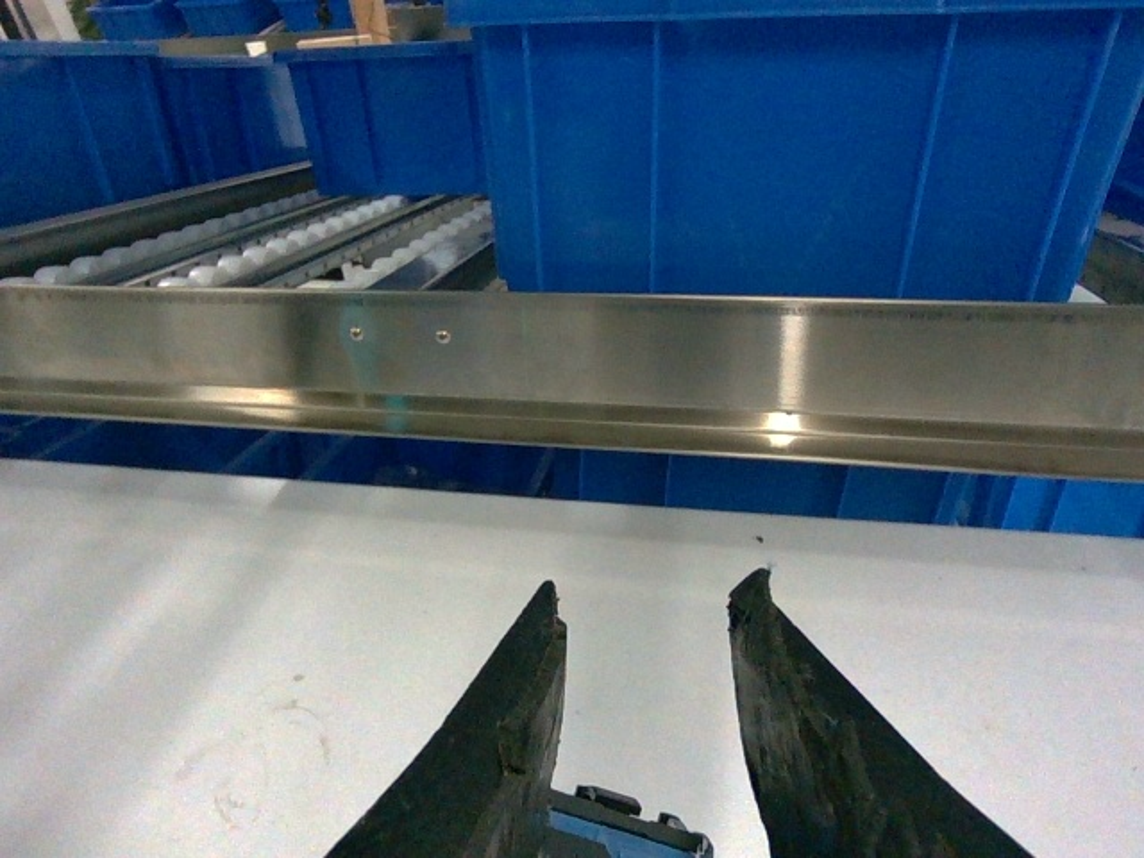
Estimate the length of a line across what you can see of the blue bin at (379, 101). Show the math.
Real span ≈ 16.4 cm
Opposite edges: (376, 47), (386, 192)
Apparent span = sqrt((386 - 376)^2 + (192 - 47)^2) = 145 px
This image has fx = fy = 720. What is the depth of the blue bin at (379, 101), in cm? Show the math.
Depth = focal length * real span / apparent span = 720 * 16.4 / 145 = 81.4 cm
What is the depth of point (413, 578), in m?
0.478
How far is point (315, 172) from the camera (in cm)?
91.6
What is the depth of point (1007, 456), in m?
0.393
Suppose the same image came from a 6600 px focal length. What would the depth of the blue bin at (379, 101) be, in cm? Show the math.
Depth = focal length * real span / apparent span = 6600 * 16.4 / 145 = 746.5 cm
